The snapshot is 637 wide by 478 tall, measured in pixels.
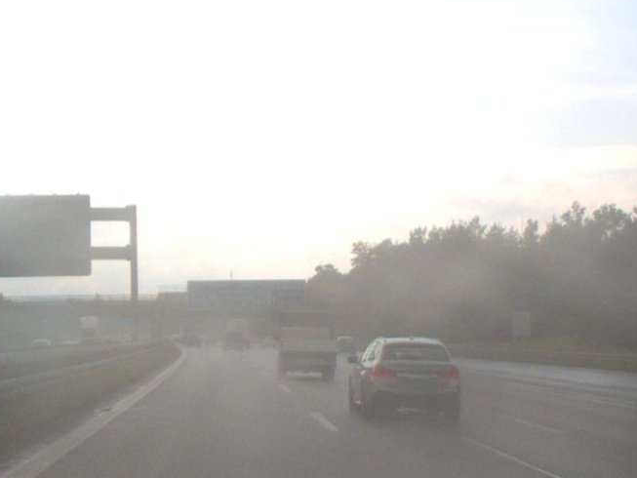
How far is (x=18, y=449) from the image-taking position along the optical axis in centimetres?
2039

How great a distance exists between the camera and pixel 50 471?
1732 centimetres

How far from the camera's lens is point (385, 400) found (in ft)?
90.3

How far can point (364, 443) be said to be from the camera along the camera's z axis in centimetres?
2759
